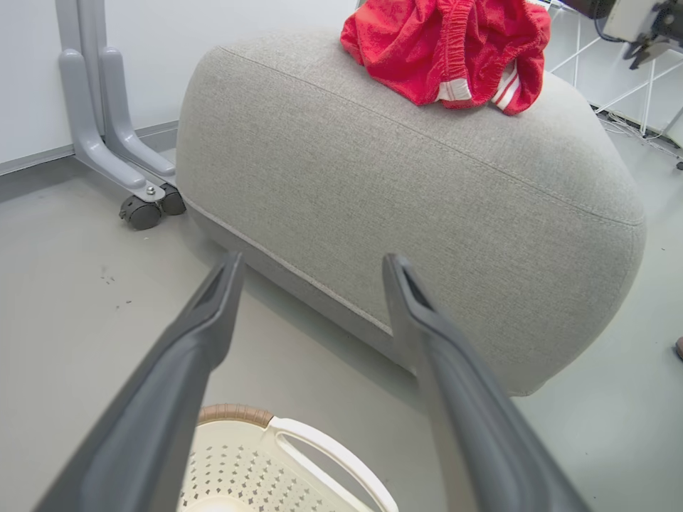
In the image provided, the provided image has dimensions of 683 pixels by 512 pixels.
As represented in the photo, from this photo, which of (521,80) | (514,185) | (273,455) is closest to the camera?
(273,455)

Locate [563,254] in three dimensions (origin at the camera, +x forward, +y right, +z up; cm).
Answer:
(32.1, 19.1, 0.1)

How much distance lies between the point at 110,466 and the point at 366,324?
15.72 inches

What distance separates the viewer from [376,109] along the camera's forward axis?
0.35 metres

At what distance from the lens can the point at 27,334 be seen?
1.238 ft

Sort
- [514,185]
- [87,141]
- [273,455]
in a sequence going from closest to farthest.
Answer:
[273,455] → [514,185] → [87,141]

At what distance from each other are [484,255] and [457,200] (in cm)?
5.6

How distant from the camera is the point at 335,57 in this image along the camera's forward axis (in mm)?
385

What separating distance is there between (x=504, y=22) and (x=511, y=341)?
316mm

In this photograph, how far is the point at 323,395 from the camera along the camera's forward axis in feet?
1.50

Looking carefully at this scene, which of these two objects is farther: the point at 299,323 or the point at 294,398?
the point at 299,323

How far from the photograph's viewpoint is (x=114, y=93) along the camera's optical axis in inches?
22.07

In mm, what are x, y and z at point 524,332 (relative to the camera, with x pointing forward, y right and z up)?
(355, 175, -73)

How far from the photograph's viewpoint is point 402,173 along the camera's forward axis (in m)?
0.34

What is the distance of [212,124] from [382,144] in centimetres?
20.9

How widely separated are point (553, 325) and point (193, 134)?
0.45 metres

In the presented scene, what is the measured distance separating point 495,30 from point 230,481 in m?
0.49

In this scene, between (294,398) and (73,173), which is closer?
(294,398)

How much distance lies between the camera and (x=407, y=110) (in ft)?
1.14

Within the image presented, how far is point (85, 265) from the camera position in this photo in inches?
18.63

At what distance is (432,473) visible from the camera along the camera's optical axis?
429 mm

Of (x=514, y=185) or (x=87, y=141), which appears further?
(x=87, y=141)

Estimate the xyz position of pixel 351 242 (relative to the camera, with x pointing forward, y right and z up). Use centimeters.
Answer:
(38.3, 1.1, 1.4)
